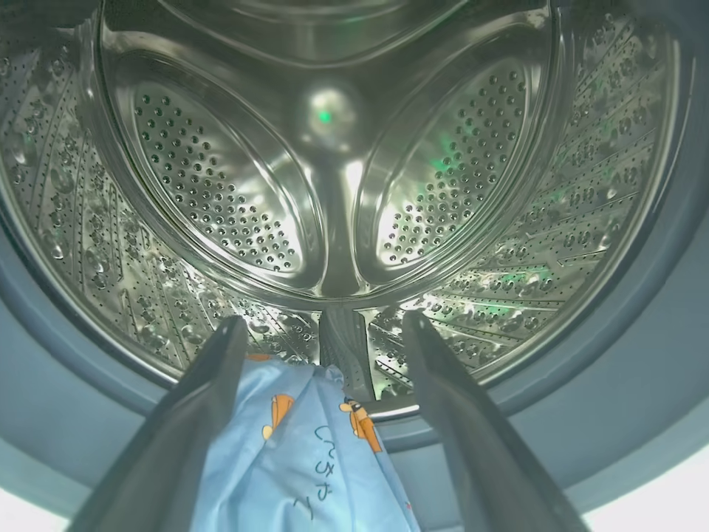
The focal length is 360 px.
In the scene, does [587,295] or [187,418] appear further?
[587,295]

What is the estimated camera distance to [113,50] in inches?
13.79

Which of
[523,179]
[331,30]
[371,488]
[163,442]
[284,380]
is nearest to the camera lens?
[163,442]

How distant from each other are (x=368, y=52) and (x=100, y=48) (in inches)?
10.49

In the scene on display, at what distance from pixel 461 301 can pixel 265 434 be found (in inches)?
13.18

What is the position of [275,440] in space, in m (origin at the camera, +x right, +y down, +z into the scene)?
(-0.041, 0.091, 0.181)

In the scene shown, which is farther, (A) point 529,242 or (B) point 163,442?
(A) point 529,242

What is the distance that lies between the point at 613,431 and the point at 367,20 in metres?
0.384

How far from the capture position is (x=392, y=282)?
1.726 ft

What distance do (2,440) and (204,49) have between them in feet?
1.235

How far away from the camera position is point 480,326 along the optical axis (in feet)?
1.358

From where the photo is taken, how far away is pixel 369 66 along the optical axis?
0.381 m

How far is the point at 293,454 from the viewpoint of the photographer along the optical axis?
17.7cm

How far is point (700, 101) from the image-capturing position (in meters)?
0.145

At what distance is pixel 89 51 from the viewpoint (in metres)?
0.337

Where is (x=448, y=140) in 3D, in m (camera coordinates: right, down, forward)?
(0.113, -0.150, 0.449)

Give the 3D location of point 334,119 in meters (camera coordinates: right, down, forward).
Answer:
(-0.023, -0.160, 0.403)

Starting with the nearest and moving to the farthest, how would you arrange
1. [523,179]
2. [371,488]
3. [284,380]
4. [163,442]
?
[163,442]
[371,488]
[284,380]
[523,179]

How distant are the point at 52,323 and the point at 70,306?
0.055ft

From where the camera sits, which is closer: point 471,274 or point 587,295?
point 587,295

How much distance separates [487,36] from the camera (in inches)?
15.20

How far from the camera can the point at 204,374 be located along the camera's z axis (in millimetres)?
78

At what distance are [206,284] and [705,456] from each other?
462 mm
